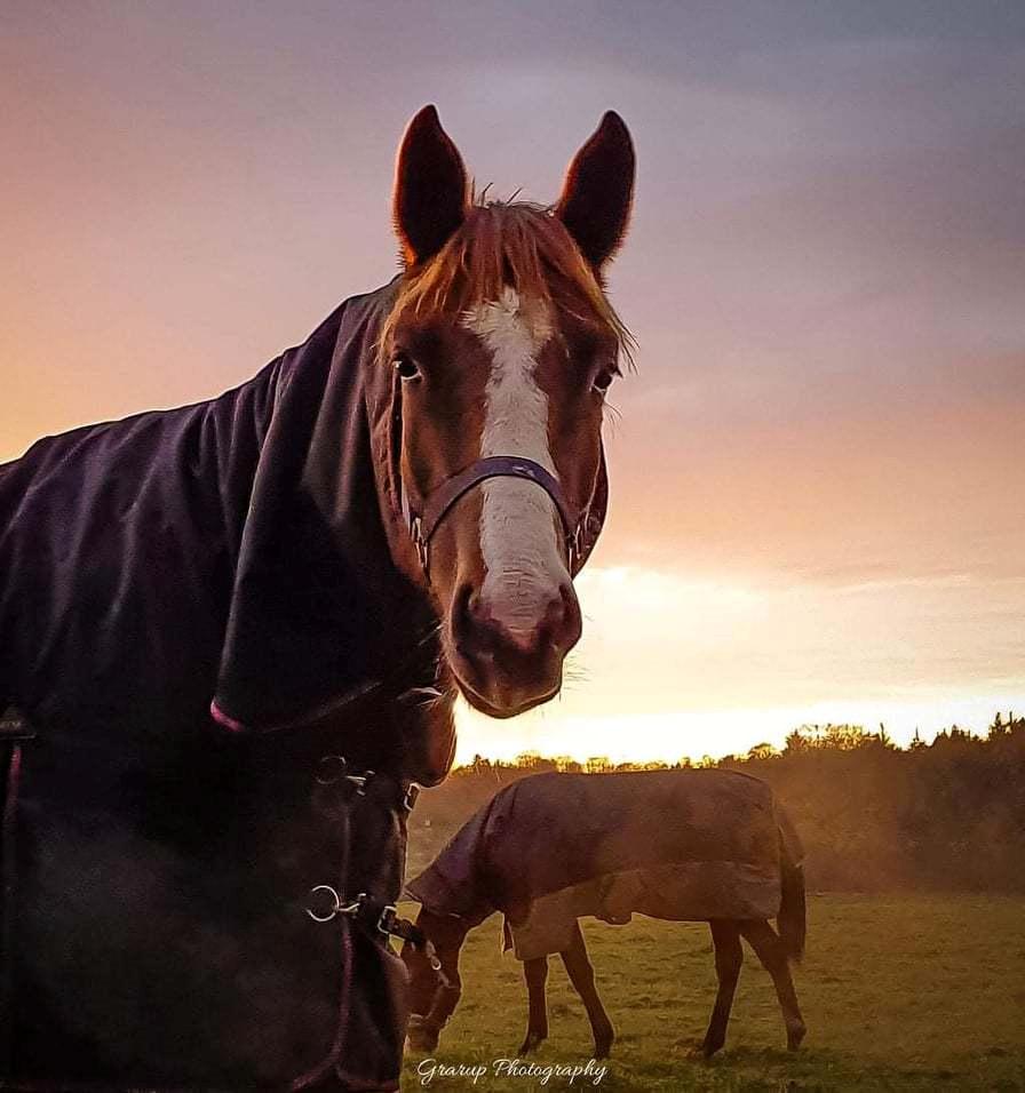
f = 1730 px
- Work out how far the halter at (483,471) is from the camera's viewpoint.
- 195.8 cm
